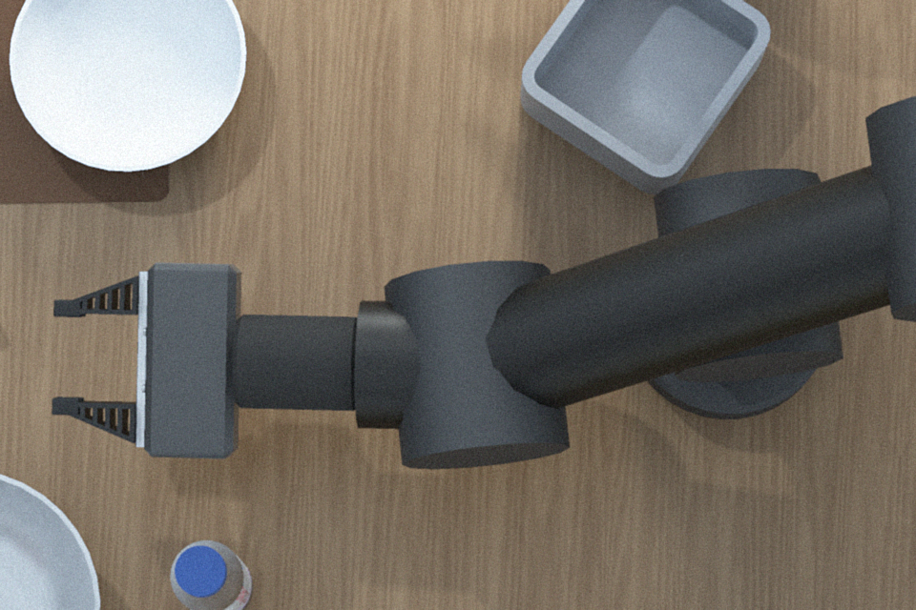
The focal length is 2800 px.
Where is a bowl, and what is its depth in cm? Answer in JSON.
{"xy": [127, 76], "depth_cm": 183.8}
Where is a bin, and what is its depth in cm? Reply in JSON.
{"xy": [643, 80], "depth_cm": 183.8}
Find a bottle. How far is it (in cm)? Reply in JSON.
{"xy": [211, 578], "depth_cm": 165.5}
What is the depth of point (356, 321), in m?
1.672
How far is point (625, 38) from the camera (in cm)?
184.3
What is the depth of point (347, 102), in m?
1.840
